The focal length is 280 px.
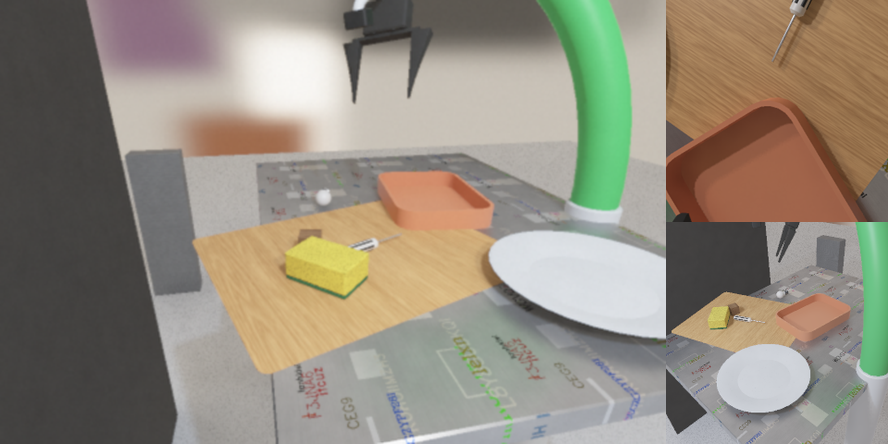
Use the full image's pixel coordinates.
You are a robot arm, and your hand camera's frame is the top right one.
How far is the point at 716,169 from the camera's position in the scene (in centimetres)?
34.9

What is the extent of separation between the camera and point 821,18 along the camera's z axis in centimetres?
29.4

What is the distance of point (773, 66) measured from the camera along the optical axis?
12.44 inches

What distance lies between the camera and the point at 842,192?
0.285m

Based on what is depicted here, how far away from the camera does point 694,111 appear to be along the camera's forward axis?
1.147 feet

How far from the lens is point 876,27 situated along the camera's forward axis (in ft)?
0.918

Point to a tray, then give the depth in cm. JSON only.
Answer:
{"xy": [771, 207], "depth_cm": 33.7}
